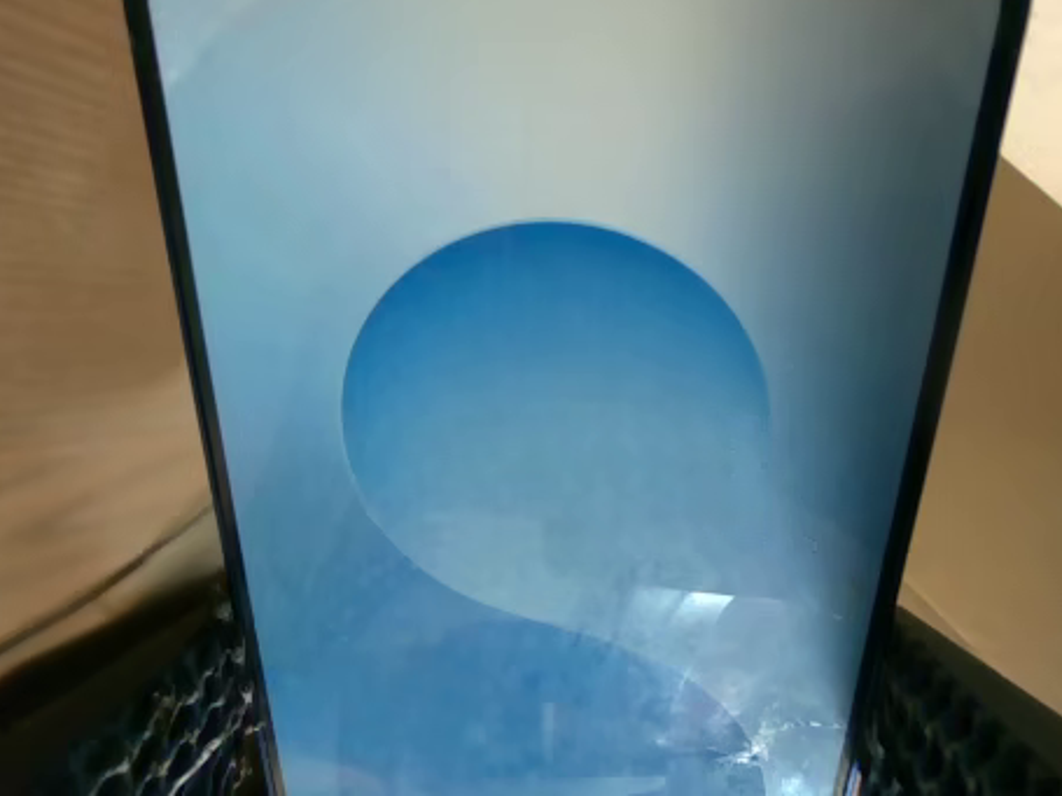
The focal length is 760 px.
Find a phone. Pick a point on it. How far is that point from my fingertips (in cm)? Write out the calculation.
Where the fingertips would meet: pixel (551, 645), depth: about 9.5 cm
Phone: pixel (577, 190), depth: about 7.1 cm
Forward = object depth - fingertip depth = 7.1 - 9.5 = -2.4 cm
Right of the fingertips: about 0.3 cm
Down from the fingertips: about -5.1 cm
Distance = sqrt(forward^2 + right^2 + down^2) = sqrt((-2.4)^2 + 0.3^2 + (-5.1)^2) = 5.6 cm
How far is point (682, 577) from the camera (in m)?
0.09
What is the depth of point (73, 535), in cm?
33.9
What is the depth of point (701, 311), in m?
0.07
